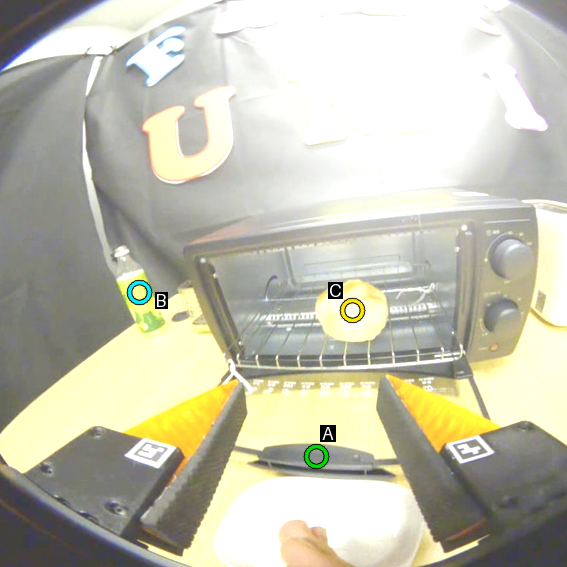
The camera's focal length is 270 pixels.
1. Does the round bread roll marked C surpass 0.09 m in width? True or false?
false
